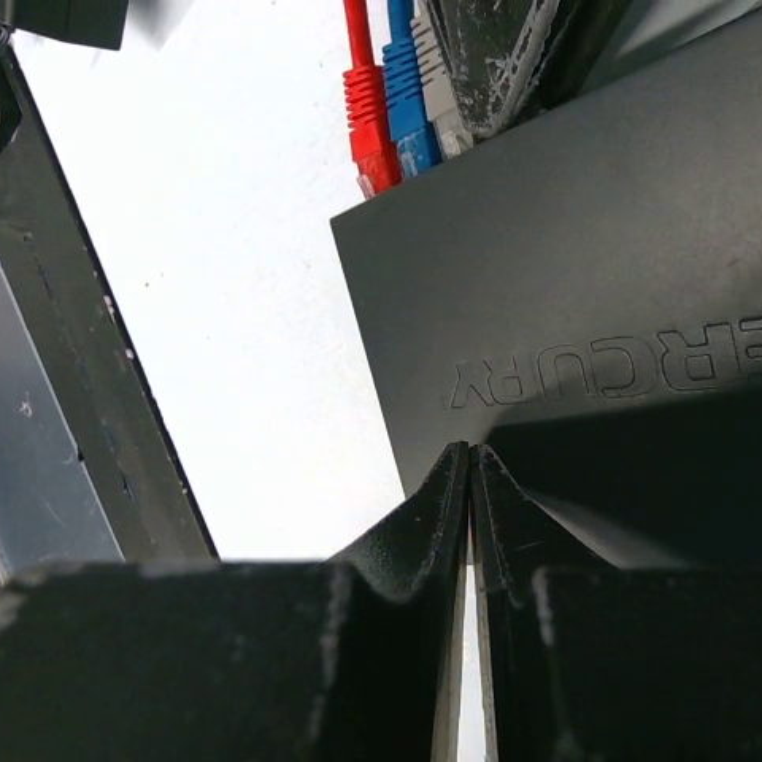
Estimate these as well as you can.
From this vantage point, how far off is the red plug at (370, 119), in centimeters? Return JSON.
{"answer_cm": 16.0}
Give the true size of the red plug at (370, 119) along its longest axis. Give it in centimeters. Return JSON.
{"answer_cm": 3.1}
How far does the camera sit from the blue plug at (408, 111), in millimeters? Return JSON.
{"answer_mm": 151}
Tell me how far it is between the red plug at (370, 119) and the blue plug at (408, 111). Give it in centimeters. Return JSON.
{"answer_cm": 1.4}
